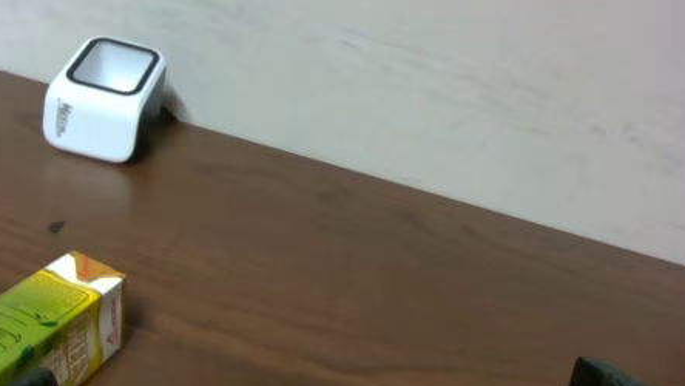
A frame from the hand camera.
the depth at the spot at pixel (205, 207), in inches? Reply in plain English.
17.9 inches, roughly.
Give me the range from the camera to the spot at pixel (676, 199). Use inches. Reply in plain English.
25.1 inches.
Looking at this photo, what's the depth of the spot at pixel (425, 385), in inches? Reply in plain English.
The camera is 13.3 inches from the spot at pixel (425, 385).
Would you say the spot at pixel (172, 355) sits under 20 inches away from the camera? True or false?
true
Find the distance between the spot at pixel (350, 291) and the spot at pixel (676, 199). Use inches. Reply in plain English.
~18.3 inches
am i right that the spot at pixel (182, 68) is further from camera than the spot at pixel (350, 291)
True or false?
true
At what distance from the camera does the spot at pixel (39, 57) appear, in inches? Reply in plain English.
Maybe 23.1 inches.
